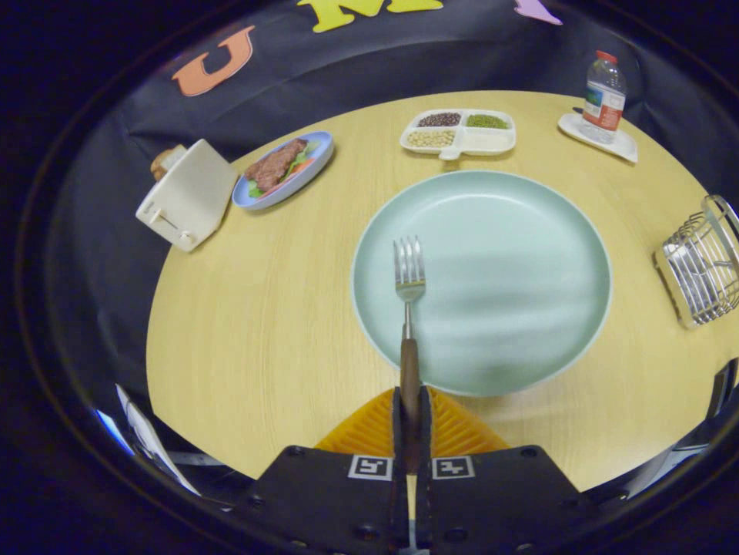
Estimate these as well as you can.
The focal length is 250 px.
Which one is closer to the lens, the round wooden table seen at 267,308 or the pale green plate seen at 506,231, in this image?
pale green plate

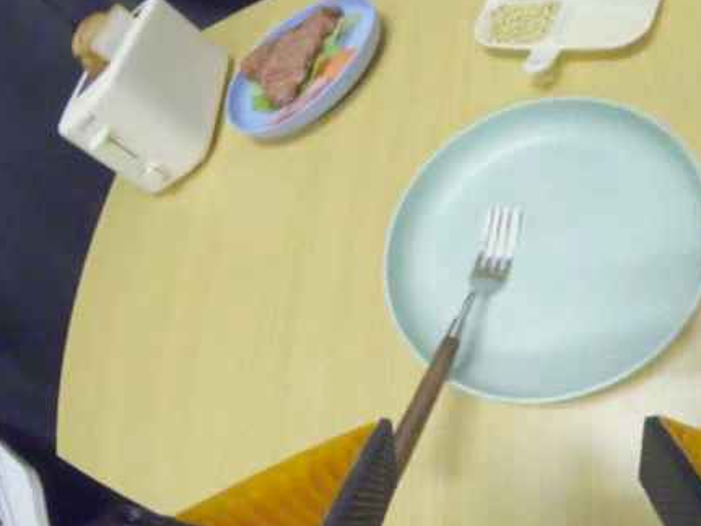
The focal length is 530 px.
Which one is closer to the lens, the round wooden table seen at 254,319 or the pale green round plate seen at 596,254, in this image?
pale green round plate

